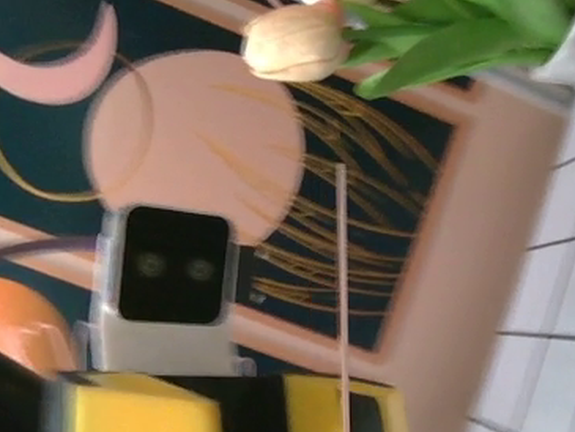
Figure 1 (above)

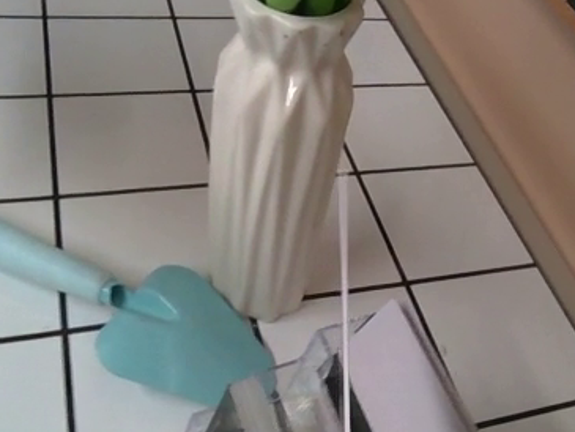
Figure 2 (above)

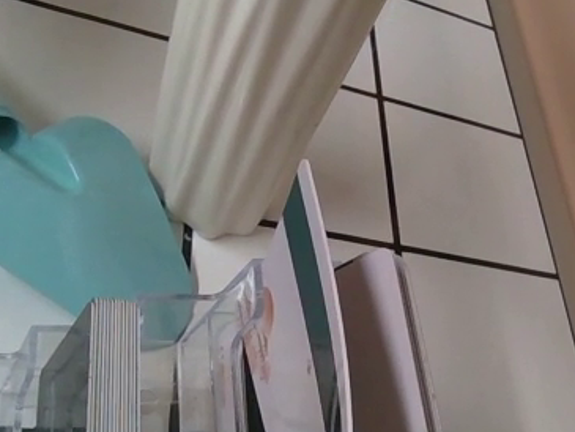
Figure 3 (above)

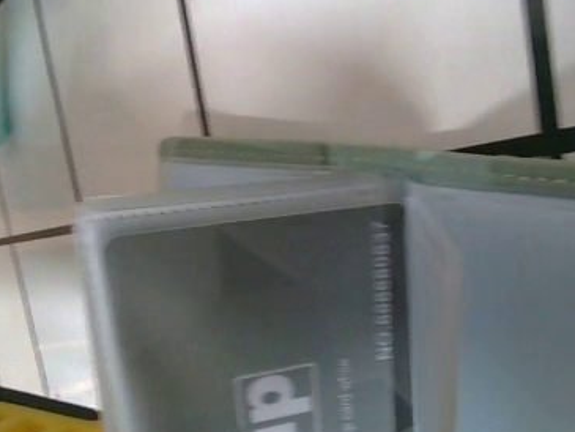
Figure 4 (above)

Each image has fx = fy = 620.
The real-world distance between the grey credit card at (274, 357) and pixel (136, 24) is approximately 14 cm.
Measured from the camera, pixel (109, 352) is 9 cm away.
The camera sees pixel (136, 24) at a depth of 20 cm.
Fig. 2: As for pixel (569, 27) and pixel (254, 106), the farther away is pixel (569, 27).
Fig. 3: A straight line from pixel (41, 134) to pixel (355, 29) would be 12 cm long.
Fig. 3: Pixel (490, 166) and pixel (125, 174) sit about 21 cm from each other.
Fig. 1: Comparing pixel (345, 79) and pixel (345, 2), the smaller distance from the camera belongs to pixel (345, 2).
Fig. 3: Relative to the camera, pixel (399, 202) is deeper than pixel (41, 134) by 8 cm.
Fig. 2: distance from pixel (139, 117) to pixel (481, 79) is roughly 29 cm
